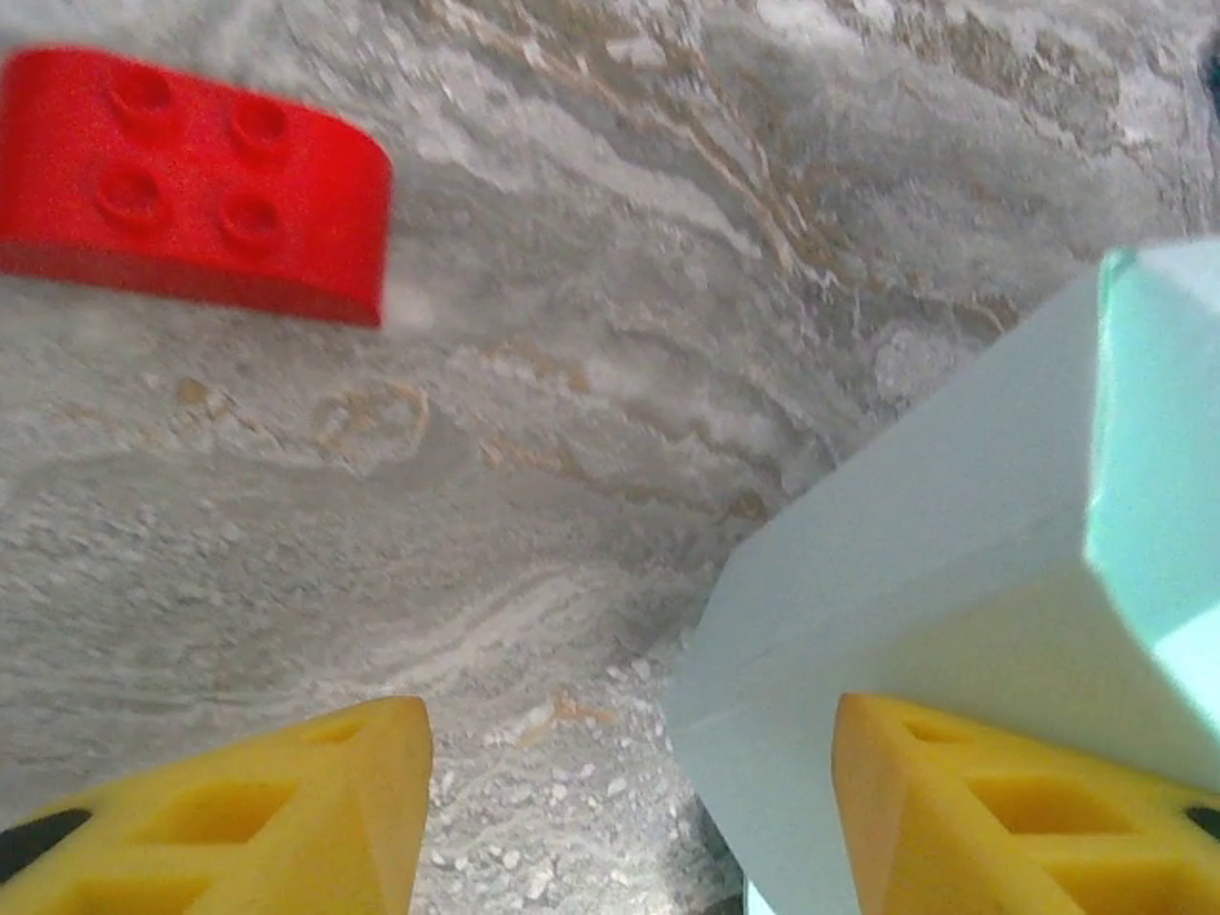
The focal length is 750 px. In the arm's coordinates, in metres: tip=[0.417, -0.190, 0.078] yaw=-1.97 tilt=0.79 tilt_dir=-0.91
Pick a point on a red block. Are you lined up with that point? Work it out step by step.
Red block: pixel (193, 182)
Going straight down, the gripper lands at: (495, 700)
Error right in the picture ≈ -0.060 m
Error up in the picture ≈ 0.082 m
Picture right, in the arm's axes = (cos(yaw), sin(yaw)) = (cos(-1.97), sin(-1.97)) = (-0.389, -0.921)
Picture up, in the arm's axes = (-sin(yaw), cos(yaw)) = (0.921, -0.389)
Move = error right · picture right + error up · picture up = -0.060 · (-0.389, -0.921) + 0.082 · (0.921, -0.389) = (0.099, 0.023) m
Target = tip + move = (0.417, -0.190) + (0.099, 0.023) = (0.516, -0.167) m
Length of the move = √(0.099² + 0.023²) = 0.102 m
Lined up (within 0.02 m)? 0.102 ≥ 0.02, so no
